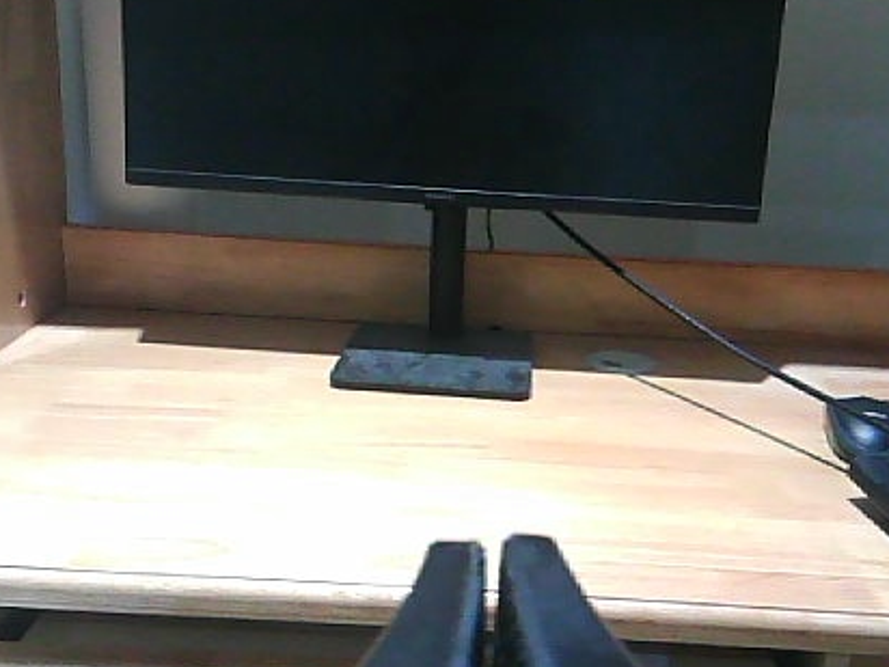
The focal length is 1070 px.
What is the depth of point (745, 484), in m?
0.77
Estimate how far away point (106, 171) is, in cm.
106.6
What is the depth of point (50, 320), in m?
1.02
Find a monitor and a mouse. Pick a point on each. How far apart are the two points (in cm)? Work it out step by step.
Monitor: pixel (454, 26), depth ≈ 86.6 cm
Mouse: pixel (866, 430), depth ≈ 81.9 cm
Offset in the image plane ≈ 45.0 cm
Depth offset = 86.6 − 81.9 = 4.7 cm
Straight-line distance = √(offset in the image plane² + depth offset²) = √(45.0² + 4.7²) = 45.2 cm
